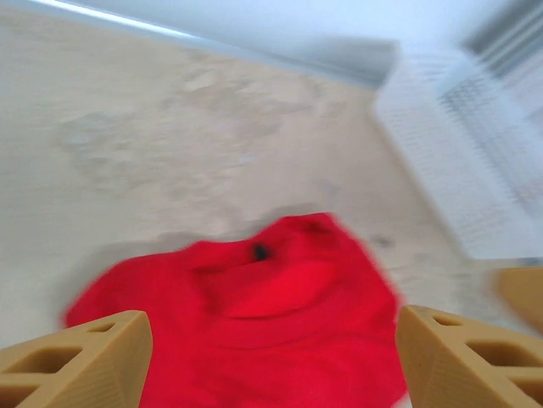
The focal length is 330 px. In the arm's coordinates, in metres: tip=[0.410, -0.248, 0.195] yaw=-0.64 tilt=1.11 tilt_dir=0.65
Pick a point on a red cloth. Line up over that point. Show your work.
Red cloth: pixel (254, 323)
Where the gripper would land: (142, 376)
Error right in the picture ≈ 0.065 m
Error up in the picture ≈ 0.035 m
Picture right, in the arm's axes = (cos(yaw), sin(yaw)) = (cos(-0.64), sin(-0.64)) = (0.802, -0.597)
Picture up, in the arm's axes = (-sin(yaw), cos(yaw)) = (0.597, 0.802)
Move = error right * picture right + error up * picture up = 0.065 * (0.802, -0.597) + 0.035 * (0.597, 0.802) = (0.073, -0.011) m
Target = tip + move = (0.410, -0.248) + (0.073, -0.011) = (0.483, -0.259) m
Distance to move = sqrt(0.073^2 + (-0.011)^2) = 0.074 m
Lined up already (within 0.02 m)? 0.074 >= 0.02, so no
